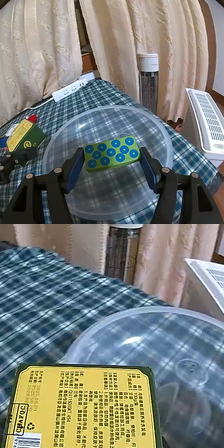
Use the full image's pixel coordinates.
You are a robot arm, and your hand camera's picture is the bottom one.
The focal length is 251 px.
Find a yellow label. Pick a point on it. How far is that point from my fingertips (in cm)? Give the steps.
Where the fingertips would meet: at (79, 438), depth ≈ 13.1 cm
Yellow label: at (85, 432), depth ≈ 9.6 cm
Ahead = object depth − fingertip depth = 9.6 − 13.1 = -3.5 cm
Right of the fingertips ≈ 0.2 cm
Down from the fingertips ≈ -1.2 cm
Distance = √(ahead² + right² + down²) = √((-3.5)² + 0.2² + (-1.2)²) = 3.7 cm
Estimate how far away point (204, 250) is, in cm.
110.1
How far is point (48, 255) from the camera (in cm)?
44.0
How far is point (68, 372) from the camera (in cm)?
11.3
